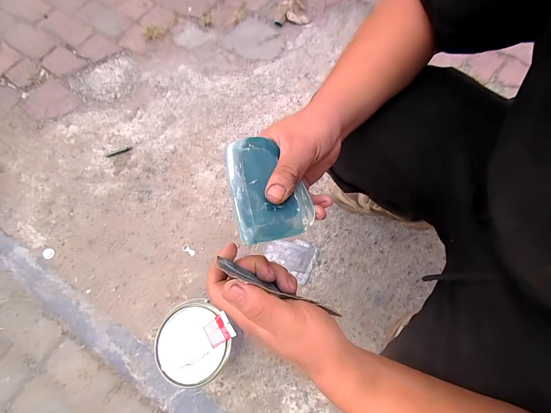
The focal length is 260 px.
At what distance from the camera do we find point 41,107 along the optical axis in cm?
93.8

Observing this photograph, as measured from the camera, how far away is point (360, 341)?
662mm

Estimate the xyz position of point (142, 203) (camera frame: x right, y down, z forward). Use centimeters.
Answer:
(-41.0, -0.9, 80.6)

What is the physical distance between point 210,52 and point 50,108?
608mm

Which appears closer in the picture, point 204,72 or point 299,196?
point 299,196

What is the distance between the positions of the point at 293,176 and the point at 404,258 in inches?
24.74

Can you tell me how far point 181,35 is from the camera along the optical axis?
1.027 metres

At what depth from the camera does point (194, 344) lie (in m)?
0.522

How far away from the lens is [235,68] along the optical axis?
921 mm

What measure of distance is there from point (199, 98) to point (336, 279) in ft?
2.446

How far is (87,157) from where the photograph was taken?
861mm

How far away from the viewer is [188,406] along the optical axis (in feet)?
2.066

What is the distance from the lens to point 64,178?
851 millimetres

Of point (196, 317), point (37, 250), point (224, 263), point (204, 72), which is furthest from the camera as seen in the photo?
point (204, 72)

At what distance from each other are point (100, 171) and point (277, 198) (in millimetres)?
852

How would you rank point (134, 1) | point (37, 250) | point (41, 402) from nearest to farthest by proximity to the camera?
point (41, 402) < point (37, 250) < point (134, 1)

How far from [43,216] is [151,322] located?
481 millimetres

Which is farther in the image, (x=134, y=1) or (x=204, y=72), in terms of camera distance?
(x=134, y=1)

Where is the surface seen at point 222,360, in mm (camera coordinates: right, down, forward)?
(-105, 307, 520)

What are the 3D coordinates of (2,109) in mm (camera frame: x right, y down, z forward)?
(-969, -344, 930)

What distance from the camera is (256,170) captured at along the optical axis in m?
0.242

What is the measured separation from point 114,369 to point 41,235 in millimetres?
450

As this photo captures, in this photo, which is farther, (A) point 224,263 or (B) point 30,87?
(B) point 30,87
